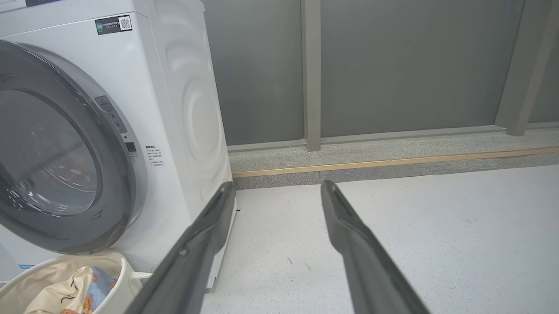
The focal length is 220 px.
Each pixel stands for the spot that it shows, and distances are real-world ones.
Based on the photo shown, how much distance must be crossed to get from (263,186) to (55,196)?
33.75 inches

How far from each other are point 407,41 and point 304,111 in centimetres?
74.8

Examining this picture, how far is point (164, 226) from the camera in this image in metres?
0.553

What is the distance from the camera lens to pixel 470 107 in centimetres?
144.4

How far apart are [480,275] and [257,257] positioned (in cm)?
71.2

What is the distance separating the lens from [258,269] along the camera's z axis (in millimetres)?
733

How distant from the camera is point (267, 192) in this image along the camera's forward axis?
1.198m

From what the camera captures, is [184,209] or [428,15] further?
[428,15]

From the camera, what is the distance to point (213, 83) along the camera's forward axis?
0.802 meters

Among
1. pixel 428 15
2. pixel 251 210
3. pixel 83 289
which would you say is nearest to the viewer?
pixel 83 289

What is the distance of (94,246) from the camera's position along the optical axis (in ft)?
1.690

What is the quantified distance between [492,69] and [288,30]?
1374mm

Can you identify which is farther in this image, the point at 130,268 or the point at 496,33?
the point at 496,33

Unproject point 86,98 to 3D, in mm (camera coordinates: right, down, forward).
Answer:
(-347, -108, 379)

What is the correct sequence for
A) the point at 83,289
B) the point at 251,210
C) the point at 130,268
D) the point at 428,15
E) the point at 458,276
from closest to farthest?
the point at 83,289
the point at 130,268
the point at 458,276
the point at 251,210
the point at 428,15

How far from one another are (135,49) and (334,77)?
1.154 metres

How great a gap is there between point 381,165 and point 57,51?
52.01 inches

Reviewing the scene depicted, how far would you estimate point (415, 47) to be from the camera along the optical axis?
1.283 m

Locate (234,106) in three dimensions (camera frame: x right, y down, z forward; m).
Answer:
(-0.278, -0.327, 1.363)

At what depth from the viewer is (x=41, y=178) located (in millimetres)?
531

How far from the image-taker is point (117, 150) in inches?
16.43

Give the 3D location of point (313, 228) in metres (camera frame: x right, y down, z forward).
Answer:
(0.149, 0.296, 0.904)

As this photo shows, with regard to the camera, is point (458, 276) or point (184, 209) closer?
point (184, 209)
